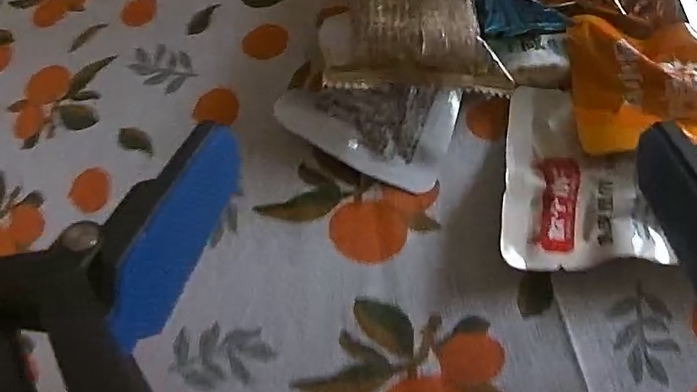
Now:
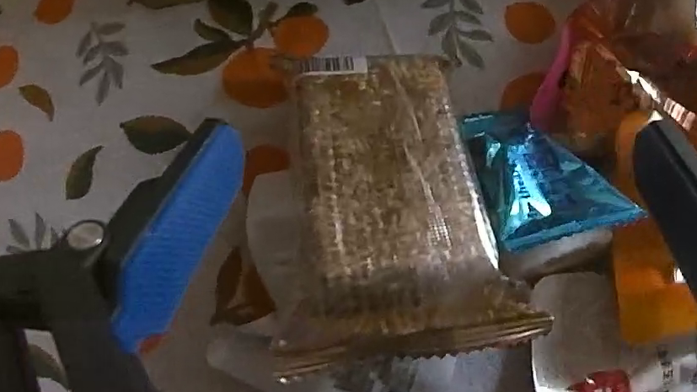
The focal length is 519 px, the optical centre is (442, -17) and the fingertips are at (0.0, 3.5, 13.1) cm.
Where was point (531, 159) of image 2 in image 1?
[515, 2]
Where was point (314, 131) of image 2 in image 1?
out of view
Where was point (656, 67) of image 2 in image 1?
out of view
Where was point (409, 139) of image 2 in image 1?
out of view
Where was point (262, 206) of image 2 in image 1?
[328, 32]
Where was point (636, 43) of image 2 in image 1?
out of view
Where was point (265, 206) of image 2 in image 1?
[330, 32]
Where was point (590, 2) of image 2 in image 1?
out of view
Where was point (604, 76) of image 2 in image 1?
out of view
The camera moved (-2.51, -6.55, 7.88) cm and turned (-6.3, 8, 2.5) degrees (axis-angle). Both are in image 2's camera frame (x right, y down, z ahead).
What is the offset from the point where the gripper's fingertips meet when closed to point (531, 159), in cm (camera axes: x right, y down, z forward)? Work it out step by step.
Match in image 1: (515, 2)
Lens distortion: small
With the camera's turn undone = (515, 2) rotated by (6.3, -8, -2.5) degrees = (442, -57)
Parallax in y = -57 - 159 = -216 px
Pixels from centre = -57 - (-17) = -40 px
Depth = (focal length × move down - pixels from centre × move ahead) / parallax = (519 × (-6.55) - (-40) × 7.88) / (-216) = (-3399.45 - (-315.2)) / (-216) = -3084.25 / (-216) = 14.3 cm
Right of the camera ≈ 2.6 cm
Down from the camera ≈ 5.1 cm
From the fingertips = (right, down, depth) - fingertips = (2.6, 5.1, 14.3) - (0.0, 3.5, 13.1) = (2.6, 1.6, 1.2) cm
Is that point where the fingertips would close? no
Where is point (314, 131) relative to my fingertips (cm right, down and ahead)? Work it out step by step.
Match in image 1: out of view, so can't triangulate
Depth ≈ 12.6 cm
Right of the camera ≈ -3.3 cm
Down from the camera ≈ 3.8 cm
From the fingertips = (right, down, depth) - fingertips = (-3.3, 3.8, 12.6) - (0.0, 3.5, 13.1) = (-3.3, 0.3, -0.5) cm
Is that point where the fingertips would close? maybe
